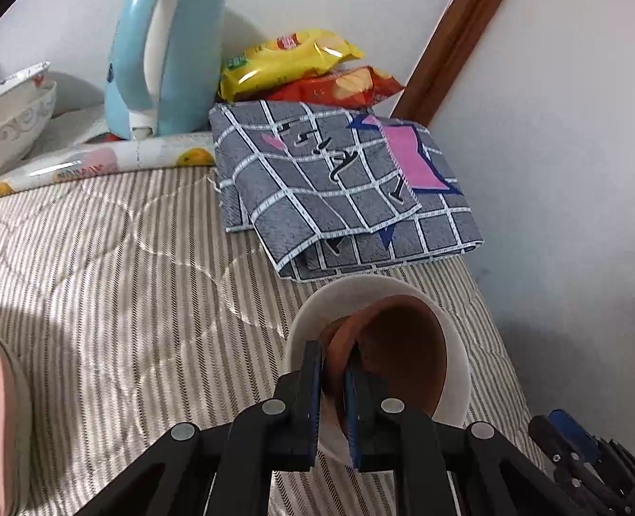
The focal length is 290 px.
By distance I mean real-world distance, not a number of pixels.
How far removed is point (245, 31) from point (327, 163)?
27.8 centimetres

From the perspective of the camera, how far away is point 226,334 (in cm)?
19.4

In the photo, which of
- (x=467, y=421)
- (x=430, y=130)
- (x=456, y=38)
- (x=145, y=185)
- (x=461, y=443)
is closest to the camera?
(x=461, y=443)

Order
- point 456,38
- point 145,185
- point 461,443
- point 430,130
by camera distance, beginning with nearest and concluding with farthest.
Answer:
point 461,443
point 145,185
point 456,38
point 430,130

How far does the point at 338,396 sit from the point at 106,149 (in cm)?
29.9

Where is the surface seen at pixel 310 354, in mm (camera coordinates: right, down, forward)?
(-3, 36, 104)

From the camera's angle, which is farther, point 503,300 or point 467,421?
point 503,300

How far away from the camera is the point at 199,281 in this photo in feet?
0.69

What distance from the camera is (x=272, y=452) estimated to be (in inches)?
2.40

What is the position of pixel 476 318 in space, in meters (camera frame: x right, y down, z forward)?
(0.171, 0.063, 0.277)

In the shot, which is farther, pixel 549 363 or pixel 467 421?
pixel 549 363

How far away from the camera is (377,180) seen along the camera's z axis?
0.29 metres

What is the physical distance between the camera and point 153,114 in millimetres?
240

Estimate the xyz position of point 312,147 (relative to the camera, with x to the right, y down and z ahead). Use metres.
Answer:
(-0.005, -0.106, 0.268)

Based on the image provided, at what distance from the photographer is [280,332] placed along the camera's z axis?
0.21 meters

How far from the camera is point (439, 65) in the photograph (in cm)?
41.1

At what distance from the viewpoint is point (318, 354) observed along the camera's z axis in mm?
106

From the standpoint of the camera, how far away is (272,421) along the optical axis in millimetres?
68

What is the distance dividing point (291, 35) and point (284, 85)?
0.291ft

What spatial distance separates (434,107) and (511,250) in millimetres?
301

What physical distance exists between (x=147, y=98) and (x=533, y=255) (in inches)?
19.85

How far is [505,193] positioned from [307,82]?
324mm

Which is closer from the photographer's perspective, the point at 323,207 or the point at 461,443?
the point at 461,443
